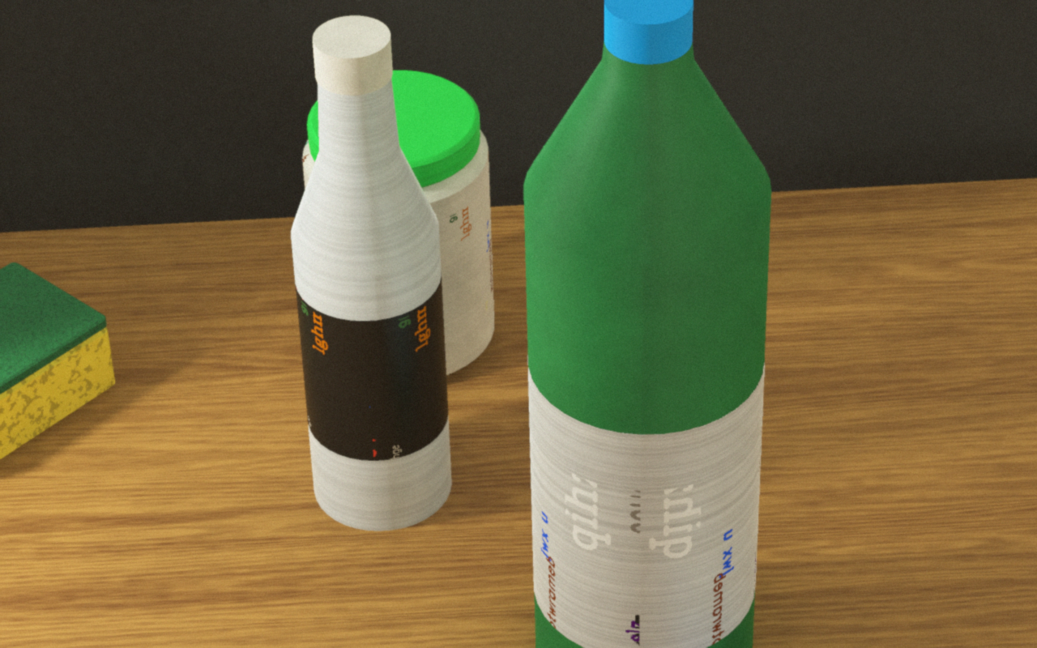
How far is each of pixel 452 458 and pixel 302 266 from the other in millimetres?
148

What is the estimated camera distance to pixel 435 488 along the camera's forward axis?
47.82 inches

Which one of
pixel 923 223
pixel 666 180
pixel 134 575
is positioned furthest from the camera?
pixel 923 223

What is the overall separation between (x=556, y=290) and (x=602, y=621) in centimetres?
15.4

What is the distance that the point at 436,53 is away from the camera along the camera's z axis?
1400 millimetres

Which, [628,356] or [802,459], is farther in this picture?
[802,459]

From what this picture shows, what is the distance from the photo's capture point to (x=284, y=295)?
134.3 centimetres

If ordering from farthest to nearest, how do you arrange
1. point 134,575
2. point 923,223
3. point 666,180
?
point 923,223, point 134,575, point 666,180

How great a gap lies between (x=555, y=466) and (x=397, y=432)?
0.142 m

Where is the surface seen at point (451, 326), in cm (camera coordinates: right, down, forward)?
(-3.0, 0.1, 127.0)

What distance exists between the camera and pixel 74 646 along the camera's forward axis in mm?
1164

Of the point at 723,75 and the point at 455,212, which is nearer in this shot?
the point at 455,212

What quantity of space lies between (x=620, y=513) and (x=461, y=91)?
27.5 cm

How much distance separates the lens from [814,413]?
126.8 cm

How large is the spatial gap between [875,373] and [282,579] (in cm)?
29.1

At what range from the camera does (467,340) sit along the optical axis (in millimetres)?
1282

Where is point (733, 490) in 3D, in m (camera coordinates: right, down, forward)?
(0.080, 0.062, 1.058)

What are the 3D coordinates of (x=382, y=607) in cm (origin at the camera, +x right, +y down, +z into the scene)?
(-5.6, 11.8, 117.8)

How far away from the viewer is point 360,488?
120.0 cm

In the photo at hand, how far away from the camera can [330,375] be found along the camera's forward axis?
116.6 cm

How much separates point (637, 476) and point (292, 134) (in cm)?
44.6

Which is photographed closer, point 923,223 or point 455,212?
point 455,212

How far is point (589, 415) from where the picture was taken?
3.363 ft
